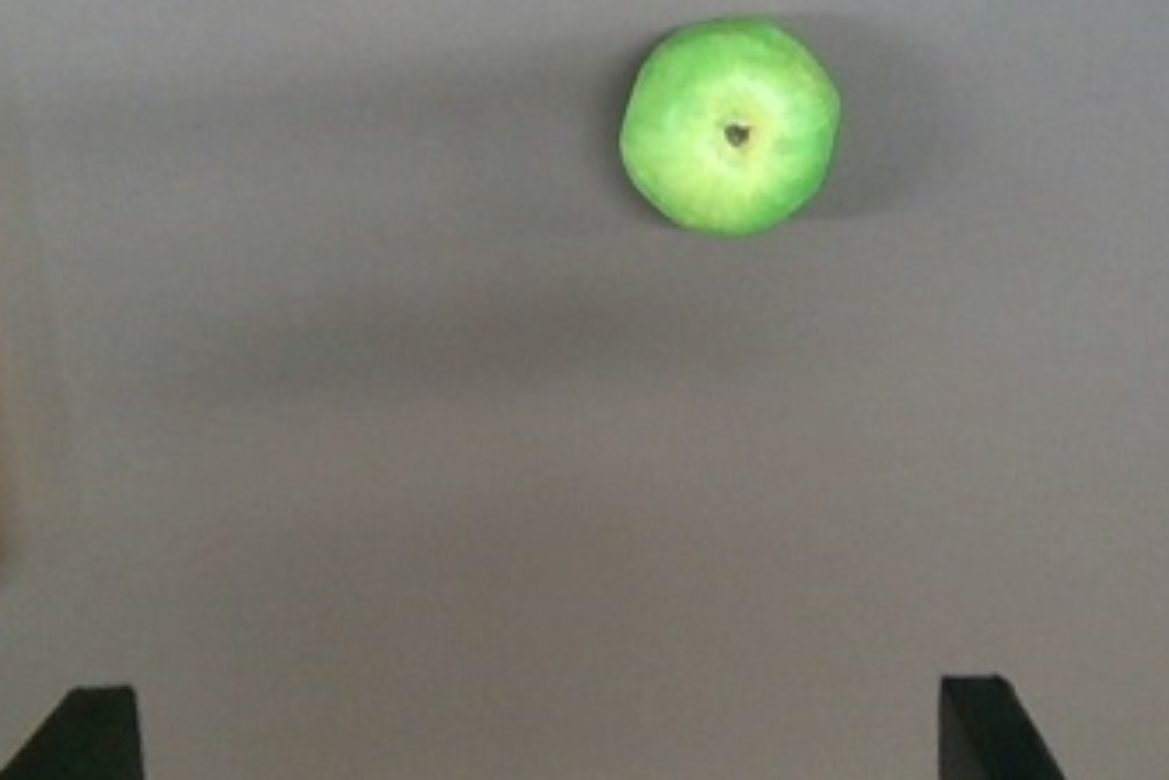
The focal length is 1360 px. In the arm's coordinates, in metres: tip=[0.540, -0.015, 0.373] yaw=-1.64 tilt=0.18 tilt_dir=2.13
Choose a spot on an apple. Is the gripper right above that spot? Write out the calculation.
Apple: at (736, 110)
Spot straight below the gripper: (717, 193)
Error right in the picture ≈ 0.006 m
Error up in the picture ≈ 0.028 m
Picture right, in the arm's axes = (cos(yaw), sin(yaw)) = (cos(-1.64), sin(-1.64)) = (-0.069, -0.998)
Picture up, in the arm's axes = (-sin(yaw), cos(yaw)) = (0.998, -0.069)
Move = error right · picture right + error up · picture up = 0.006 · (-0.069, -0.998) + 0.028 · (0.998, -0.069) = (0.028, -0.008) m
Target = tip + move = (0.540, -0.015) + (0.028, -0.008) = (0.568, -0.023) m
Distance to move = √(0.028² + (-0.008)²) = 0.029 m
Lined up (within 0.02 m)? 0.029 ≥ 0.02, so no
